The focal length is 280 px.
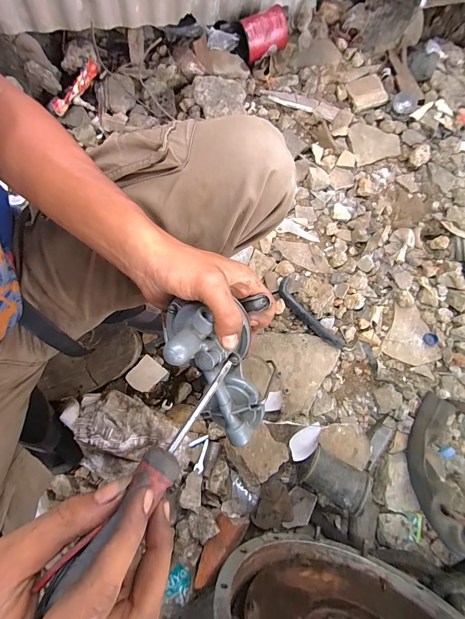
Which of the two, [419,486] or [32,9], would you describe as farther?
[32,9]

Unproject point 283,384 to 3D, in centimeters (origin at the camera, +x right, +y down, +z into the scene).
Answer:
(11.2, 16.4, 60.9)

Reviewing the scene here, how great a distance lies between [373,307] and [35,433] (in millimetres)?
762

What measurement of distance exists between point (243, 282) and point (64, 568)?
0.695 feet

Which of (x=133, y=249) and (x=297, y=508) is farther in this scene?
(x=297, y=508)

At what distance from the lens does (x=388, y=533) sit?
527mm

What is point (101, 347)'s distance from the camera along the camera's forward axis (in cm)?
56.6

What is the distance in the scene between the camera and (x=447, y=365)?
0.65 m

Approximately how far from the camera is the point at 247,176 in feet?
0.78

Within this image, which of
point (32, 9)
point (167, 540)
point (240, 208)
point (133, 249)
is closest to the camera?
point (167, 540)

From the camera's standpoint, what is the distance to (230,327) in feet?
0.66

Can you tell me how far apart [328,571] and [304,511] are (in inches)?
4.69

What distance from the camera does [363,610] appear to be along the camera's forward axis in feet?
1.27

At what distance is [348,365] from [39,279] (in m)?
0.62

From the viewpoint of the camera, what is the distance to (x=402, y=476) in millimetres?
563

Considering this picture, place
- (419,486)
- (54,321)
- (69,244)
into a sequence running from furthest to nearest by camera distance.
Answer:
(419,486) > (54,321) > (69,244)

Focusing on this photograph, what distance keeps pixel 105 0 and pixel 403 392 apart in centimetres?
112.5

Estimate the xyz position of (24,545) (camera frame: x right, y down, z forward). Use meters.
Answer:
(-0.104, 0.118, 0.140)

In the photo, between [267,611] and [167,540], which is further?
[267,611]

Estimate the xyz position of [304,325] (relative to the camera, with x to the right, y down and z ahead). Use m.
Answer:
(0.172, 0.037, 0.664)

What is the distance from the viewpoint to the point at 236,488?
1.844 ft

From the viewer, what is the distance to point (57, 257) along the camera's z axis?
32.3 centimetres

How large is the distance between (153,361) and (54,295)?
310mm
